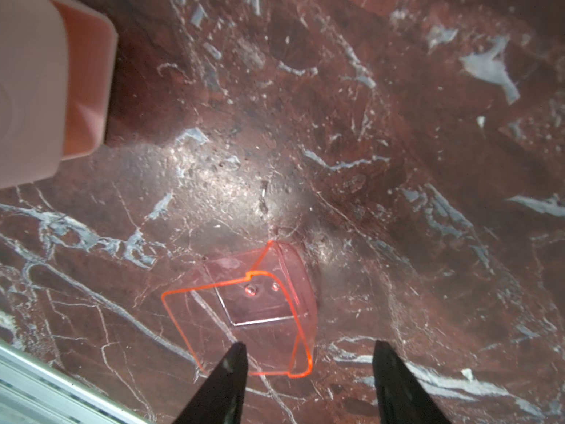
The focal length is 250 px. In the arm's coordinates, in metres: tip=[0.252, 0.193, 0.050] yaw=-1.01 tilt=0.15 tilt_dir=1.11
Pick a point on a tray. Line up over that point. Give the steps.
Tray: pixel (244, 309)
Where the gripper would land: (316, 287)
Offset right in the picture ≈ -0.043 m
Offset up in the picture ≈ -0.019 m
Picture right, in the arm's axes = (cos(yaw), sin(yaw)) = (cos(-1.01), sin(-1.01)) = (0.532, -0.847)
Picture up, in the arm's axes = (-sin(yaw), cos(yaw)) = (0.847, 0.532)
Move = offset right × picture right + offset up × picture up = -0.043 × (0.532, -0.847) + (-0.019) × (0.847, 0.532) = (-0.039, 0.026) m
New position = tip + move = (0.252, 0.193) + (-0.039, 0.026) = (0.213, 0.219) m
Distance to move = √((-0.039)² + 0.026²) = 0.047 m
Lined up before moving (within 0.02 m)? 0.047 ≥ 0.02, so no
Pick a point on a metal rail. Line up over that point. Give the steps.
Metal rail: pixel (41, 382)
Where the gripper would land: (316, 287)
Offset right in the picture ≈ -0.221 m
Offset up in the picture ≈ -0.106 m
Picture right, in the arm's axes = (cos(yaw), sin(yaw)) = (cos(-1.01), sin(-1.01)) = (0.532, -0.847)
Picture up, in the arm's axes = (-sin(yaw), cos(yaw)) = (0.847, 0.532)
Move = offset right × picture right + offset up × picture up = -0.221 × (0.532, -0.847) + (-0.106) × (0.847, 0.532) = (-0.207, 0.131) m
New position = tip + move = (0.252, 0.193) + (-0.207, 0.131) = (0.045, 0.324) m
Distance to move = √((-0.207)² + 0.131²) = 0.245 m
Lined up before moving (within 0.02 m)? 0.245 ≥ 0.02, so no
